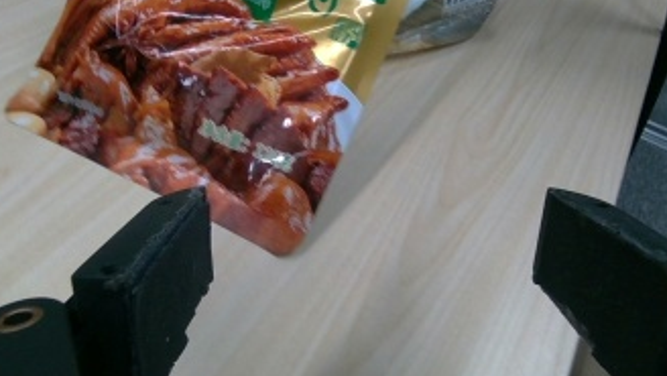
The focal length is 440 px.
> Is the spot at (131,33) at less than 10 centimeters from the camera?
no
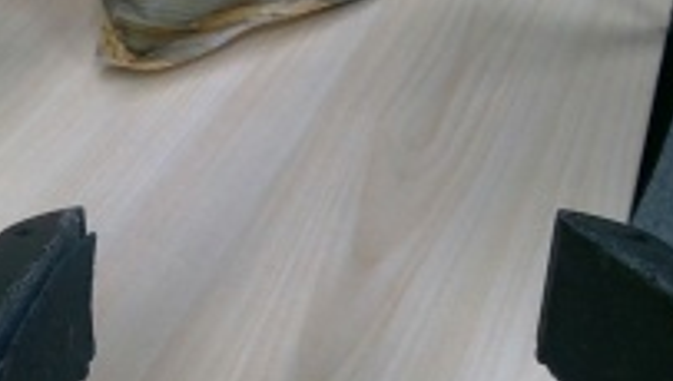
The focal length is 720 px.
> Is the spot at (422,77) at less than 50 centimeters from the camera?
yes
